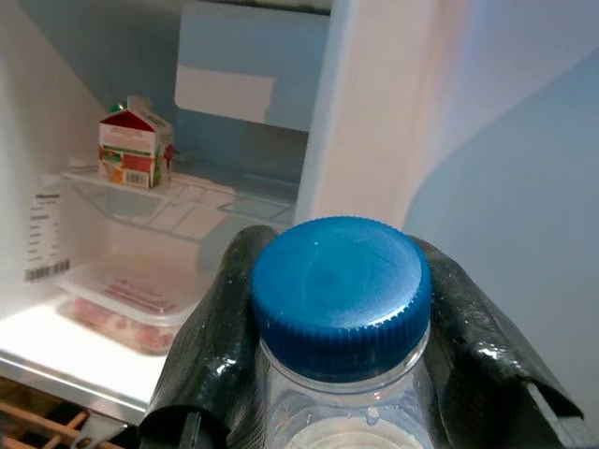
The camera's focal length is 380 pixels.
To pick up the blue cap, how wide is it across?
approx. 0.029 m
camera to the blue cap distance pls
approx. 0.063 m
